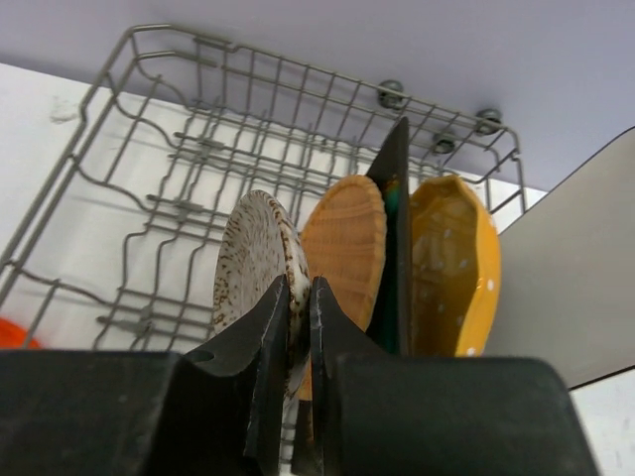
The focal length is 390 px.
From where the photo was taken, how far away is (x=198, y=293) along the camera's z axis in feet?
1.224

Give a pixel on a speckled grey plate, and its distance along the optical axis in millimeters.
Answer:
(249,258), 220 millimeters

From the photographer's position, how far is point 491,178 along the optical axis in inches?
21.01

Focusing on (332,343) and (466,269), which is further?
(466,269)

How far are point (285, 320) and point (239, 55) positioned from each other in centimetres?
37.8

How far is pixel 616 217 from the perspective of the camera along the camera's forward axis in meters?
0.265

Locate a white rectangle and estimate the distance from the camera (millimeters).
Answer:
[575,279], 280 millimeters

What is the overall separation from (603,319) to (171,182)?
1.306ft

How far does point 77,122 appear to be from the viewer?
0.422 meters

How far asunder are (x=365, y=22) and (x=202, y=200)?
9.51 inches

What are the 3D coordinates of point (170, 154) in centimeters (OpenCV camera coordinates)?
(-16.4, -9.9, 42.9)

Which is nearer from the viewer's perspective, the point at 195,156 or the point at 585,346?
the point at 585,346

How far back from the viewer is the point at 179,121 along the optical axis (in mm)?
454

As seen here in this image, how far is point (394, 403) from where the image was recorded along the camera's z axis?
0.032 meters

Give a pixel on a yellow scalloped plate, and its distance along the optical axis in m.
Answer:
[451,269], 0.283 m

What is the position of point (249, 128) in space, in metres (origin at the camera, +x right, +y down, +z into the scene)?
(-0.082, -0.139, 0.468)

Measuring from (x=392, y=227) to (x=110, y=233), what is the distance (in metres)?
0.281

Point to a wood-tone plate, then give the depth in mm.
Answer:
(347,239), 313 mm

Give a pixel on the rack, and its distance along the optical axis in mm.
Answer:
(199, 149), 440 mm

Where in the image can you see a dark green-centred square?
[397, 228]

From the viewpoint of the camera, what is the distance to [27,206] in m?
0.372

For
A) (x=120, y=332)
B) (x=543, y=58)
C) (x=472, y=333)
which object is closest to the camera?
(x=472, y=333)

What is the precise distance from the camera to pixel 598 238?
27.3 centimetres
